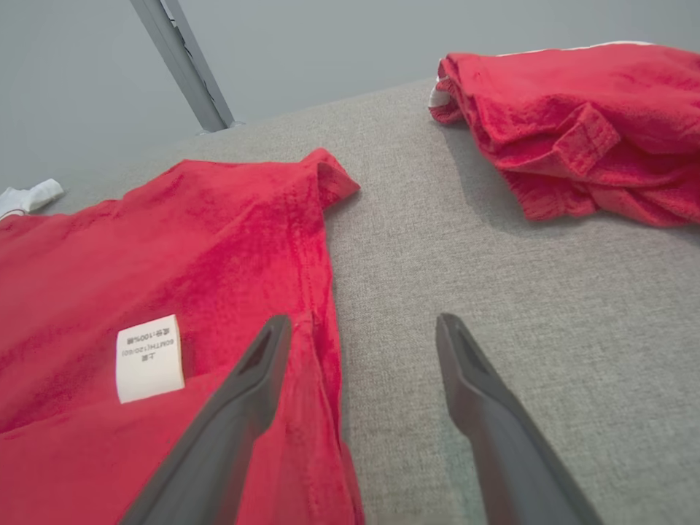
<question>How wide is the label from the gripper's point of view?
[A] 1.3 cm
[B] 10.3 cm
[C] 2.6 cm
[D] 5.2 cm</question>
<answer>C</answer>
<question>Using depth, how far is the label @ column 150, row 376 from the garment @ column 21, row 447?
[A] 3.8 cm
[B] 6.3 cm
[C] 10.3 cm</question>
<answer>B</answer>
